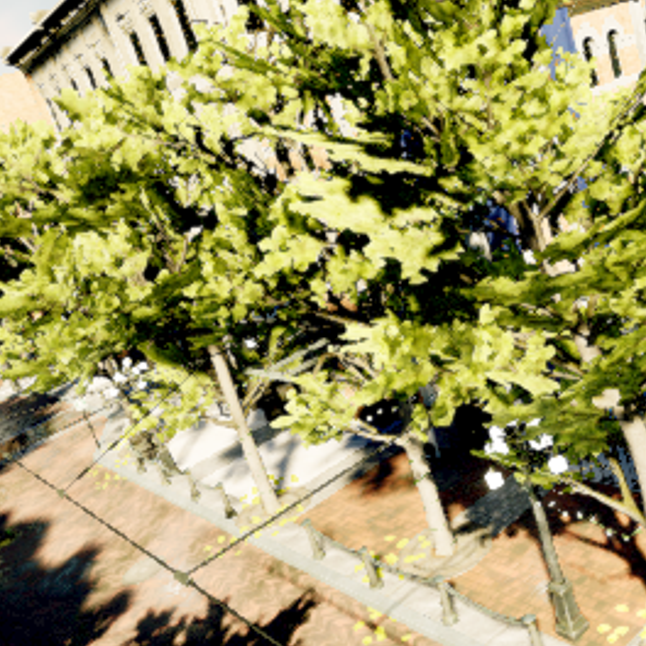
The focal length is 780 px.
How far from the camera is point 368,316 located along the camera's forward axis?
13.8m

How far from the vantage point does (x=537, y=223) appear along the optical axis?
7.75 meters

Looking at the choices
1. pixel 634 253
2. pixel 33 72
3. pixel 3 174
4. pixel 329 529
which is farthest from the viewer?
pixel 33 72

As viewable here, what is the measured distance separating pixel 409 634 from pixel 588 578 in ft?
10.2

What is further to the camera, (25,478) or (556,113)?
(25,478)

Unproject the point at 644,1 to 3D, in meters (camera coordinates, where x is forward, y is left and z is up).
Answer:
(18.22, -7.92, 7.92)

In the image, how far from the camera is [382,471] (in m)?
19.0

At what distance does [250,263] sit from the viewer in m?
12.9

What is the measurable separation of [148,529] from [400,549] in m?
7.99

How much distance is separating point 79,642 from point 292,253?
38.5 feet

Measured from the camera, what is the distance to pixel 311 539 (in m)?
16.1

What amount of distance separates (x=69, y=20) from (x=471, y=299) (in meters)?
21.5

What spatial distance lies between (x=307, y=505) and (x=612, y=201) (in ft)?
39.6

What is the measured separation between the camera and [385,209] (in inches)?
335

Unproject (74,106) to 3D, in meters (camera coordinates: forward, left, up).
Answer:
(15.75, 4.76, 4.26)

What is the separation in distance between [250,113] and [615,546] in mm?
9444

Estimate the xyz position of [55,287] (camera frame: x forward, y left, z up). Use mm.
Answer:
(23469, 7572, 1078)

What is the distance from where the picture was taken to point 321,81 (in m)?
8.01

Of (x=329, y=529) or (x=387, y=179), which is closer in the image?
(x=387, y=179)

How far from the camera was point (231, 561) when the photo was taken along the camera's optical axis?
17.7 m

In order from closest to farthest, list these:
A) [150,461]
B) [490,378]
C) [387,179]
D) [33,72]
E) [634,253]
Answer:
[634,253]
[490,378]
[387,179]
[150,461]
[33,72]

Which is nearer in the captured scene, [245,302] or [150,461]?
[245,302]

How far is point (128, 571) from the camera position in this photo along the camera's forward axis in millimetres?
18917
